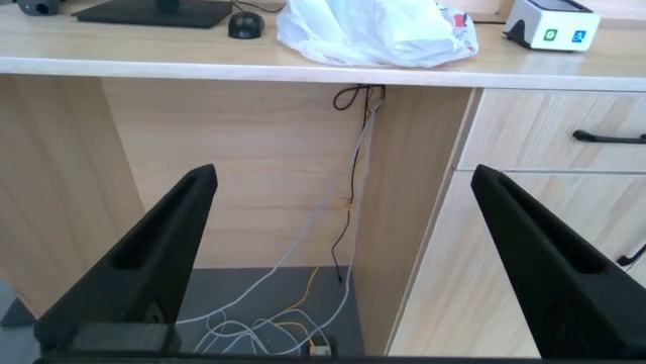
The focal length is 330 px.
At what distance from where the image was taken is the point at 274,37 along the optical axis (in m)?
0.474

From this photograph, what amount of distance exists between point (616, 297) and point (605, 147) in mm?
583

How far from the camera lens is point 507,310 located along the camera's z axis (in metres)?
0.767

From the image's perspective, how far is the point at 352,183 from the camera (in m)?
1.020

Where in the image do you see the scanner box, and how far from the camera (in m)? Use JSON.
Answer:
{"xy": [551, 20], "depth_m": 0.499}

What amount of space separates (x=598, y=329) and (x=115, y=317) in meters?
0.102

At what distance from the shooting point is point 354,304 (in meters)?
1.125

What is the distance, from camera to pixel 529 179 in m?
0.538

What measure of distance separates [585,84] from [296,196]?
769 millimetres

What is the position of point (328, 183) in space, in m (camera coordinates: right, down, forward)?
(0.024, -0.015, 1.017)

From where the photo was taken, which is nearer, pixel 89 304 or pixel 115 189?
pixel 89 304

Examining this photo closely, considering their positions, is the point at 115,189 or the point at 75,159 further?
the point at 115,189

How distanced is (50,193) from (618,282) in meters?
0.878

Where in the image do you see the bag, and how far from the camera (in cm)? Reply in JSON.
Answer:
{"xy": [379, 29], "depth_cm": 34.8}

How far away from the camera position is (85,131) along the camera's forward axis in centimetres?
75.9

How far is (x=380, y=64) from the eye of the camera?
0.395 meters

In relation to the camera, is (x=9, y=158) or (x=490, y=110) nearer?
(x=490, y=110)

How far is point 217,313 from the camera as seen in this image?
3.586 feet

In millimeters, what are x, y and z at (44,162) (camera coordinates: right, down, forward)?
(-563, -54, 660)
